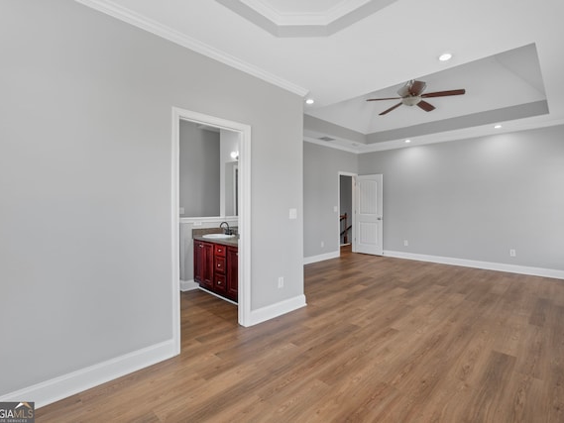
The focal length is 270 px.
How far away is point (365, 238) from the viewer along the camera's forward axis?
24.4 feet

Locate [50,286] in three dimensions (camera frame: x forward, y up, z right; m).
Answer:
(1.88, -0.51, -1.56)

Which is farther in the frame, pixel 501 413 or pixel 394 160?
pixel 394 160

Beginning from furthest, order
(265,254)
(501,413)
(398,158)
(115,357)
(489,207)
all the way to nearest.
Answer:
(398,158) > (489,207) > (265,254) > (115,357) > (501,413)

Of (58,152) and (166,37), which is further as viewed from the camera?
(166,37)

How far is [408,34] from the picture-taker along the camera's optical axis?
2.37 metres

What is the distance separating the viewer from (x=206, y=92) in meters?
2.67

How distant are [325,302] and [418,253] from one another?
3.85m

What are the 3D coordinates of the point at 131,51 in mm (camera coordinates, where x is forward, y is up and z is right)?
(2202, 1273, -1191)

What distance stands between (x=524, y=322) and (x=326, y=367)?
8.37 ft

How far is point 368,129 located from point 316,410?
6.19 metres

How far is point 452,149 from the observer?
19.7 feet

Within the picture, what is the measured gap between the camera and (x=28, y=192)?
71.0 inches

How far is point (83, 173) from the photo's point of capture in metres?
2.00

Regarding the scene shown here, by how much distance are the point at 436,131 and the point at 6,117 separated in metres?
6.45

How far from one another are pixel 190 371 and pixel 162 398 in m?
0.32

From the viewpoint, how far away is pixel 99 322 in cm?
208

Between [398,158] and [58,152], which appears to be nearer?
[58,152]

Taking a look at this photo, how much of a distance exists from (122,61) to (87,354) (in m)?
2.21

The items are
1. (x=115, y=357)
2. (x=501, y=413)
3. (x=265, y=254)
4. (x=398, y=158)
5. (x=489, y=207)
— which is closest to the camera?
(x=501, y=413)

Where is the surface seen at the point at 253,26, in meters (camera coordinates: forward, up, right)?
(2.34, 1.58, -0.24)

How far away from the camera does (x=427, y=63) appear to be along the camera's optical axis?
9.53 ft

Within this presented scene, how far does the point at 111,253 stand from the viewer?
213cm
